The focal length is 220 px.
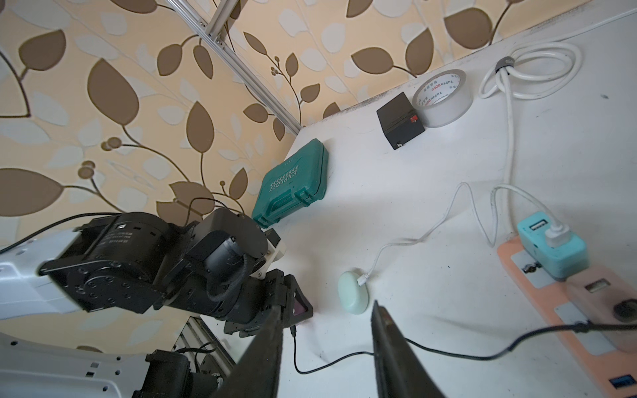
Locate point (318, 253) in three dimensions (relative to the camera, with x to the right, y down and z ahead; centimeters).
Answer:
(-1.0, 11.3, 45.9)

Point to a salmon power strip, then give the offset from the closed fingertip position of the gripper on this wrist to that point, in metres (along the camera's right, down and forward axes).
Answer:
[548,303], offset (0.200, 0.040, 0.104)

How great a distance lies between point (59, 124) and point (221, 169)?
375 millimetres

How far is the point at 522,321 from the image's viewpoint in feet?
0.710

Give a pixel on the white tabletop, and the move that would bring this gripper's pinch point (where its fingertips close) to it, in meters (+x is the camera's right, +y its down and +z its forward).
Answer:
(448, 165), offset (0.204, -0.096, 0.272)

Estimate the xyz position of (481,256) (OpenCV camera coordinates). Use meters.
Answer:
(0.189, 0.069, 0.268)

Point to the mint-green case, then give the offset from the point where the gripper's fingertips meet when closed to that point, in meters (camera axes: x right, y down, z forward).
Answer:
[352, 292], offset (0.042, 0.086, 0.240)

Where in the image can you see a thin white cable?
(417, 241)

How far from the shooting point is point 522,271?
8.63 inches

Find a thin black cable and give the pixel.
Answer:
[482, 357]

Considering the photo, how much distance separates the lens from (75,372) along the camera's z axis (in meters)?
0.291

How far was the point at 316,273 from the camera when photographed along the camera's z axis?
1.415 ft

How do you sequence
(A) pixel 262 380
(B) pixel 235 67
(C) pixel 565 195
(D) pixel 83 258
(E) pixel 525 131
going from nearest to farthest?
(A) pixel 262 380 → (D) pixel 83 258 → (C) pixel 565 195 → (E) pixel 525 131 → (B) pixel 235 67

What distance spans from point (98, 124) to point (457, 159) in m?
0.828

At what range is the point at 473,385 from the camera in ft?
0.709

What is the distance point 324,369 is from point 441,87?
0.504m

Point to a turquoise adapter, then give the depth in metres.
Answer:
[556,251], 0.182 metres

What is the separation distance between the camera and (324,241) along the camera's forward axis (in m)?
0.467

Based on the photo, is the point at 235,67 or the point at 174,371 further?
the point at 235,67

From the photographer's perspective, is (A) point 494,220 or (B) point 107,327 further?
(B) point 107,327

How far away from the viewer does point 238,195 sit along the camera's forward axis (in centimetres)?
81.6

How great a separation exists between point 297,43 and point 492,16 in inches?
18.50

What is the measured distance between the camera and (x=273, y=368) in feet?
0.268
